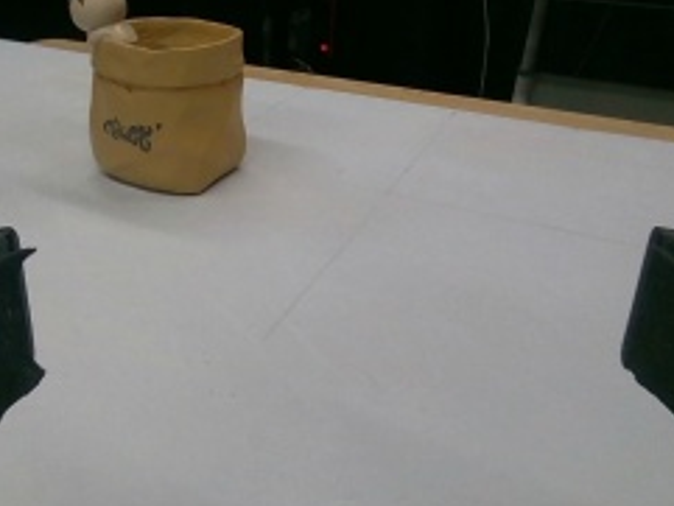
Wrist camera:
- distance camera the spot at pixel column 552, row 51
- Roughly 167.6 cm.
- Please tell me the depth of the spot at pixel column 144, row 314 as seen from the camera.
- That's 23.0 cm.
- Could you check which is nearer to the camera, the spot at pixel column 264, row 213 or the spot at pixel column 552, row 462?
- Looks like the spot at pixel column 552, row 462.
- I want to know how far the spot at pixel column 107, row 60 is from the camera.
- Looks like 28.7 cm.
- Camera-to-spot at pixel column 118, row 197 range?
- I'd say 31.0 cm.
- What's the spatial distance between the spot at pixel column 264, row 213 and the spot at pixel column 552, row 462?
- 17.3 cm
